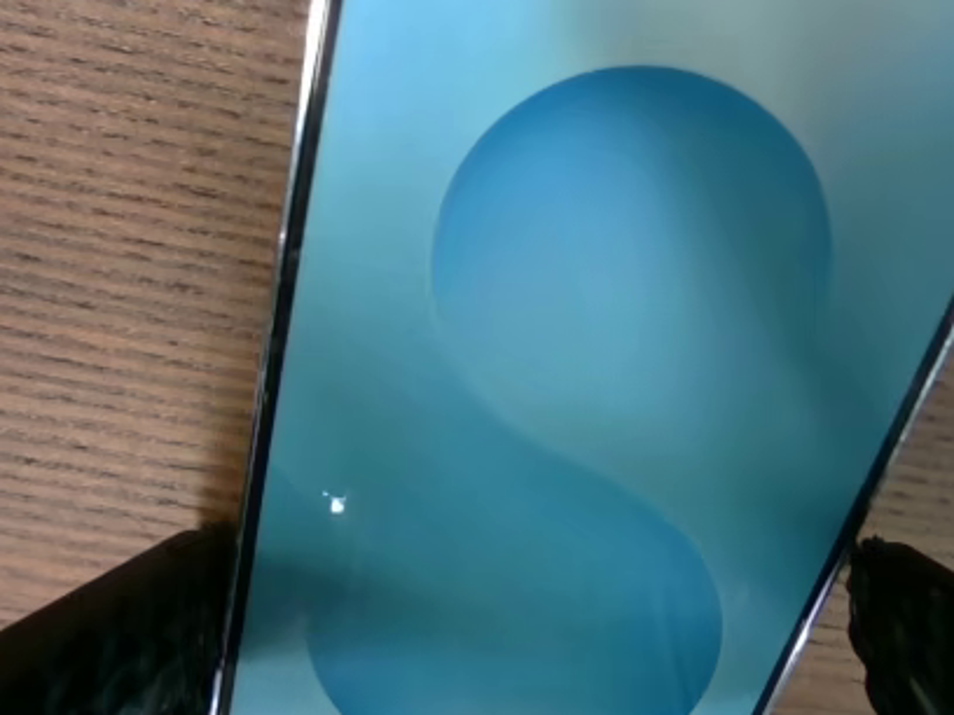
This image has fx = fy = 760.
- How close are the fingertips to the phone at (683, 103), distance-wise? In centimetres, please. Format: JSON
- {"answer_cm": 5.9}
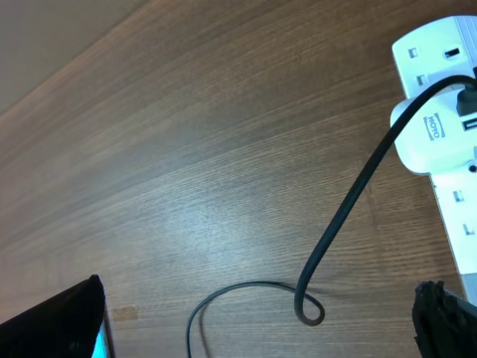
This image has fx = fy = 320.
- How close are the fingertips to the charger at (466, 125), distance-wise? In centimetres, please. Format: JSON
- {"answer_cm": 16.9}
